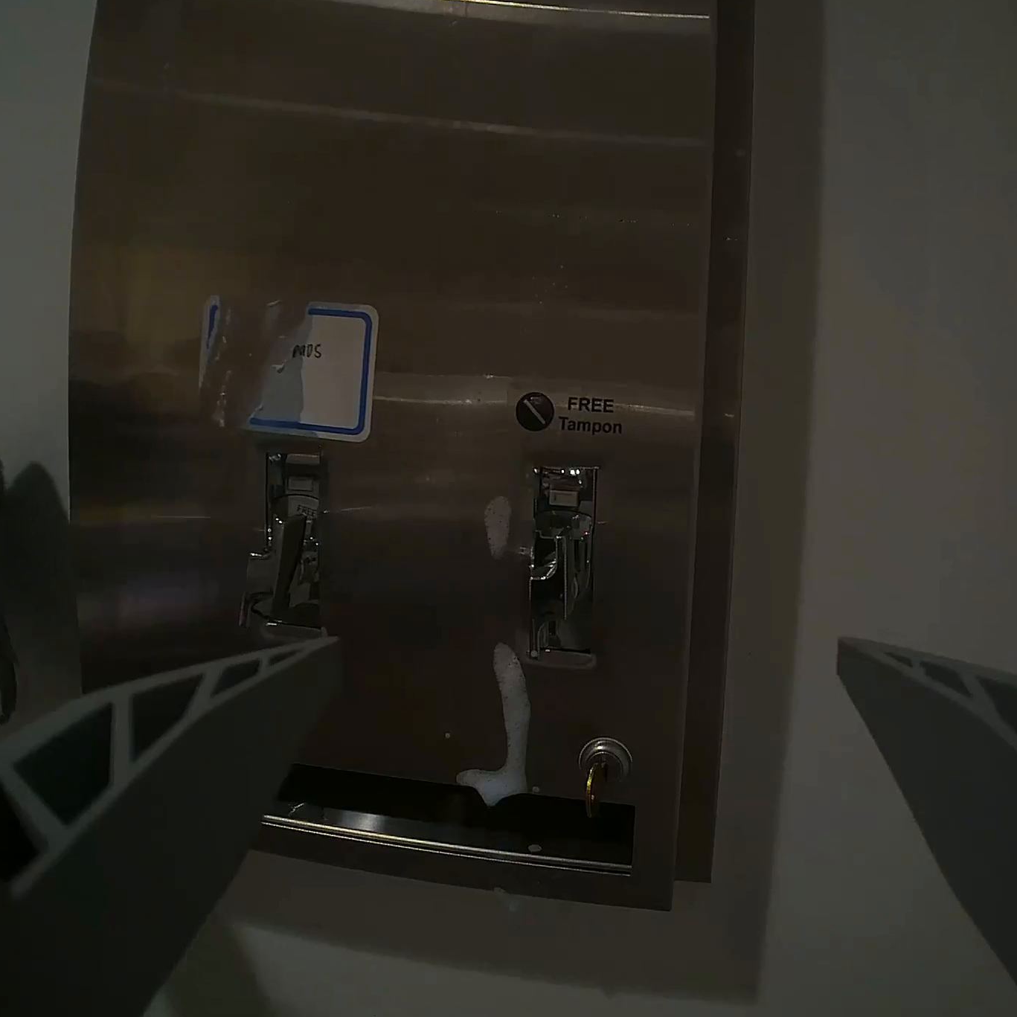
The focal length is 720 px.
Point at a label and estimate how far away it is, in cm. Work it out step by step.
Location: (315, 391)
Edges: (307, 435), (318, 303)
Apparent size = sqrt((318 - 307)^2 + (435 - 303)^2) = 132 px
True size ≈ 5.8 cm
Depth = focal length * true size / apparent size = 720 * 5.8 / 132 = 31.6 cm
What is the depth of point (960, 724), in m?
0.08
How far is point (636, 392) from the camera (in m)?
0.30
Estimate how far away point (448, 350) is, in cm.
30.5
